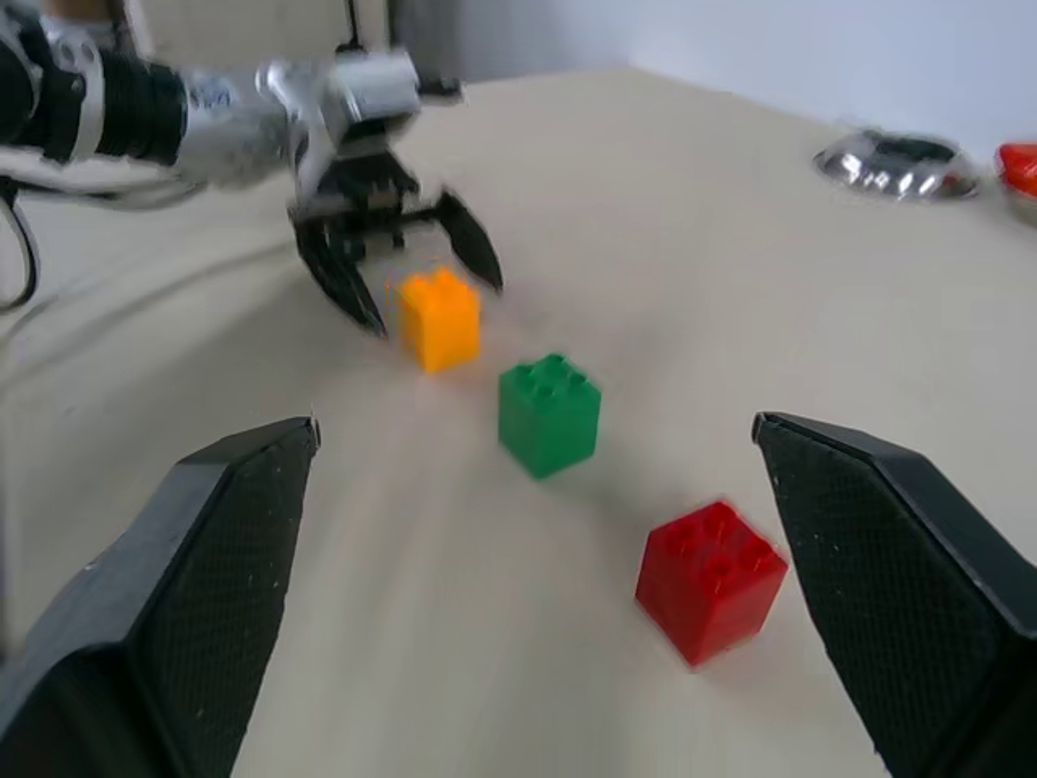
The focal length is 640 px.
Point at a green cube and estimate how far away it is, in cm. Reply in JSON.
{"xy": [548, 401], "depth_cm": 25.5}
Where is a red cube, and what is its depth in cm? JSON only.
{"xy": [710, 579], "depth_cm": 18.8}
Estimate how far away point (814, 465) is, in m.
0.086
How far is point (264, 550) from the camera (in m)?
0.080
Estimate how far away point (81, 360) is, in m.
0.328
